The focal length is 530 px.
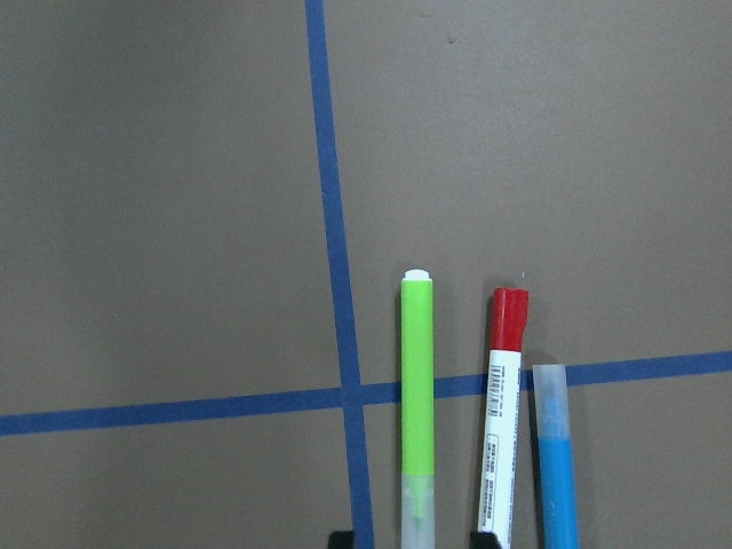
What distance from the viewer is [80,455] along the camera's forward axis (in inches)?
10.45

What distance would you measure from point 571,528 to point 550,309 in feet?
0.340

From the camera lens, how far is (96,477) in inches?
10.38

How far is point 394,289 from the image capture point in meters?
0.274

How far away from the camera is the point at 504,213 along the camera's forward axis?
0.278m

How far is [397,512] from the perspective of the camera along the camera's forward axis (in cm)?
25.8

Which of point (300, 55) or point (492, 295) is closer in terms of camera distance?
point (492, 295)

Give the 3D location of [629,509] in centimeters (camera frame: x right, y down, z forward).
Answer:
(12.8, 11.6, 25.6)

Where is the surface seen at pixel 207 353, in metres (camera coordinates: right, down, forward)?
(-0.081, 0.042, 0.271)

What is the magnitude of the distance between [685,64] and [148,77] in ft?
0.973

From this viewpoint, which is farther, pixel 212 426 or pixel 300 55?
pixel 300 55

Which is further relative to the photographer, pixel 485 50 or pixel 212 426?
pixel 485 50

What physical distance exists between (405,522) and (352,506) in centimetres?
2.7

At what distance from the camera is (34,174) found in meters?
0.287

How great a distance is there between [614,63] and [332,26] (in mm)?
157

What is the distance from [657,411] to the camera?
0.861ft

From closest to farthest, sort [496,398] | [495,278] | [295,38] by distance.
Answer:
[496,398] → [495,278] → [295,38]

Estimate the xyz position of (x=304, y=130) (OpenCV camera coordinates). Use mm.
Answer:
(-33, -77, 287)

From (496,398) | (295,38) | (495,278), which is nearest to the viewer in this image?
(496,398)

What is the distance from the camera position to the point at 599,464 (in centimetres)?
26.0

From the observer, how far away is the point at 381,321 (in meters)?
0.272

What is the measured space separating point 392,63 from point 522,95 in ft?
0.239

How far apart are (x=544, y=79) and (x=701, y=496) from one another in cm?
22.8
